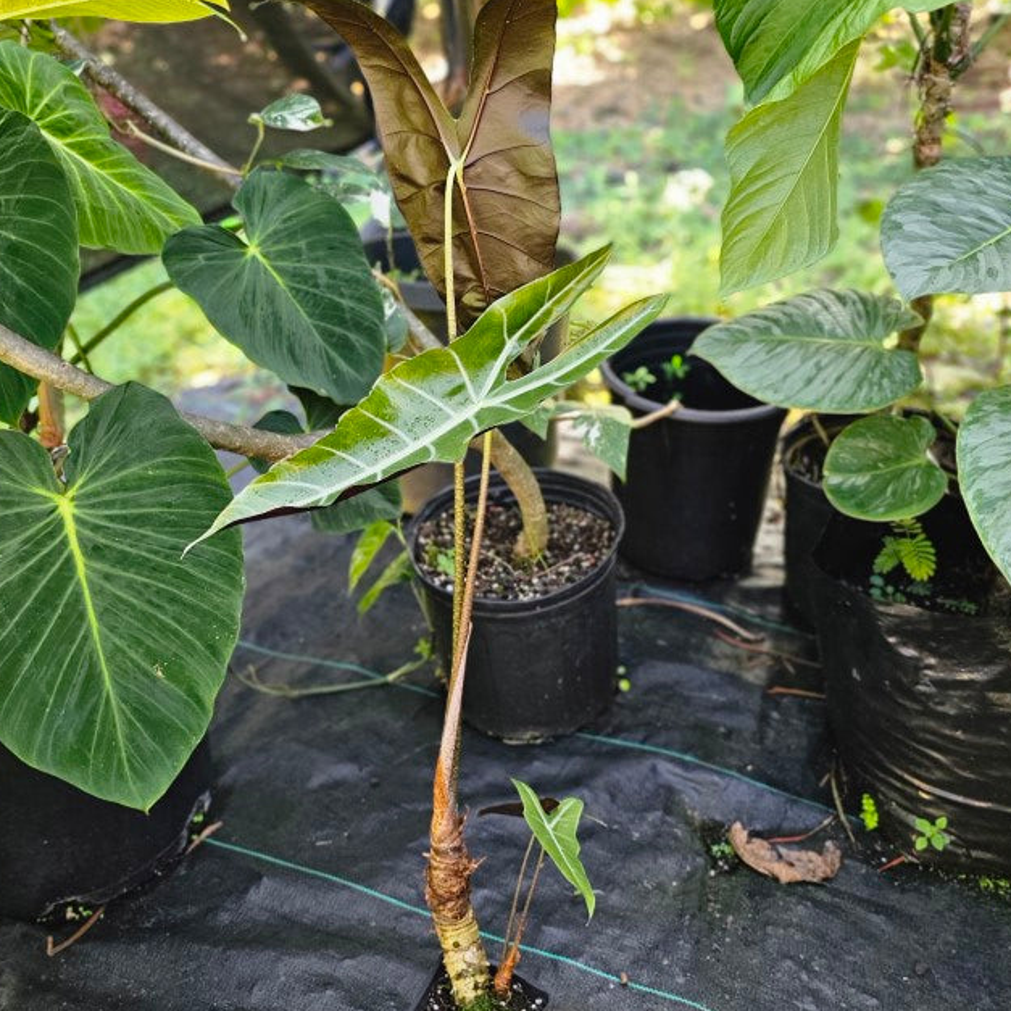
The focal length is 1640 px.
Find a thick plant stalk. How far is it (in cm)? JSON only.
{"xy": [444, 802], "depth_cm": 115.5}
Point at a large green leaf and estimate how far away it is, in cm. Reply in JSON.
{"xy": [449, 397], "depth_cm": 106.1}
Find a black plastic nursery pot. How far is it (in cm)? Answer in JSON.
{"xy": [34, 824], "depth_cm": 142.7}
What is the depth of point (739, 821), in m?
1.499
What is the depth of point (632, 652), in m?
1.709
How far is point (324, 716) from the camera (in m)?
1.659
